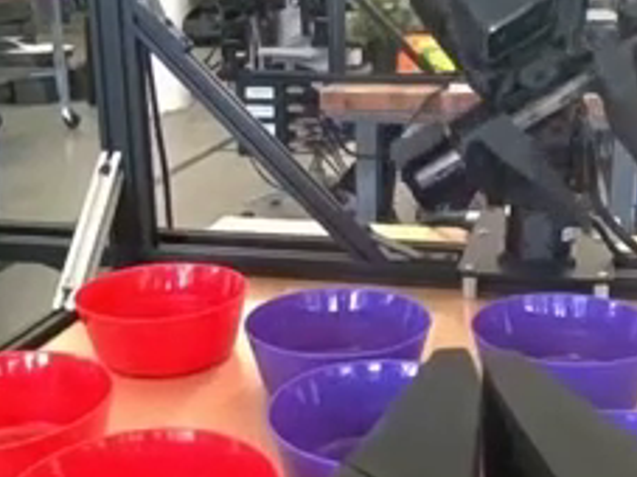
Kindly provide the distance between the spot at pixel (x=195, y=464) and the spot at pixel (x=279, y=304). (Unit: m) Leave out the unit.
0.235
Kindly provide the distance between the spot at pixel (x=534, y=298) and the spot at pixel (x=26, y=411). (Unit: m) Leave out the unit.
0.381
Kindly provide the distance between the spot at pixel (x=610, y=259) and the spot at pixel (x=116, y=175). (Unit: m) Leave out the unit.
0.507
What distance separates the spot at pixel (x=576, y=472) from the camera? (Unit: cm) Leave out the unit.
7.4
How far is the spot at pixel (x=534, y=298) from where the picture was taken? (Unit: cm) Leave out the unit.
71.4
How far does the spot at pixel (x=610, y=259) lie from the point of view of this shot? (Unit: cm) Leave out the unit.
87.9
